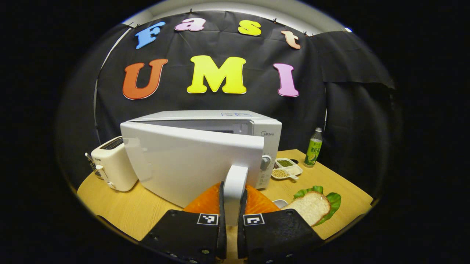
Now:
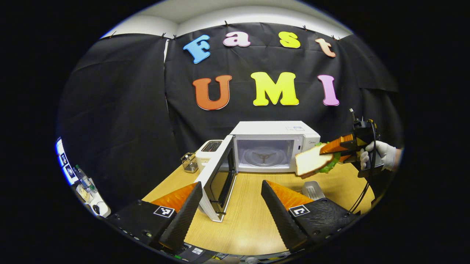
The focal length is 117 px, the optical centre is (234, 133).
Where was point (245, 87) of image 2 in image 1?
[180, 72]
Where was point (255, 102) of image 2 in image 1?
[189, 89]
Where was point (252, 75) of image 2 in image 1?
[192, 59]
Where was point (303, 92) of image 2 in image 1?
[253, 80]
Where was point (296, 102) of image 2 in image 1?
[243, 91]
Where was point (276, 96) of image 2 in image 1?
[218, 83]
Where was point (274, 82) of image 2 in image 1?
[218, 66]
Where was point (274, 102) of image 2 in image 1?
[214, 90]
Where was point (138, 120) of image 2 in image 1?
out of view
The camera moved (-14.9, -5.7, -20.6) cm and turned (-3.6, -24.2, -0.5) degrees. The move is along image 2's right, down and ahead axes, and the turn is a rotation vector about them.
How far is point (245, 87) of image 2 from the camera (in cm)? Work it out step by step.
Match in image 1: (180, 72)
Lens distortion: too large to triangulate
Depth ≈ 79.1 cm
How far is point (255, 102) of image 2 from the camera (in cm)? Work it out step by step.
Match in image 1: (189, 89)
Lens distortion: too large to triangulate
Depth ≈ 81.8 cm
